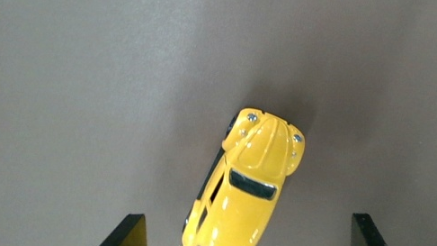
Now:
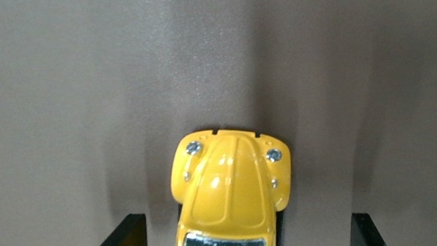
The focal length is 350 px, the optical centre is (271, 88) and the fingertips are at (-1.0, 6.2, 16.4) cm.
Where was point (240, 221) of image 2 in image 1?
[266, 171]
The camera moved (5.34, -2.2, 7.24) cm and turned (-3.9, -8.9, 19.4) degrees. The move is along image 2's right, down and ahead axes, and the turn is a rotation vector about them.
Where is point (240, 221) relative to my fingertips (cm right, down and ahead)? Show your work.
In image 1: (266, 171)
Lens distortion: small
Without the rotation = (266, 171) rotated by (3.9, 8.9, -19.4) degrees = (343, 135)
Parallax in x = 343 - 240 = 103 px
Pixels from centre = 343 - 271 = 72 px
Depth = (focal length * move right - pixels from centre * move ahead) / parallax = (350 * 5.34 - 72 * 7.24) / 103 = (1869 - 521.28) / 103 = 1347.72 / 103 = 13.1 cm
Right of the camera = (x - centre x) * depth / focal length = (240 - 271) * 13.1 / 350 = -1.2 cm
Down from the camera = (y - centre y) * depth / focal length = (221 - 88) * 13.1 / 350 = 5.0 cm
From the fingertips = (right, down, depth) - fingertips = (-1.2, 5.0, 13.1) - (-1.0, 6.2, 16.4) = (-0.2, -1.2, -3.3) cm
Between the fingers? maybe
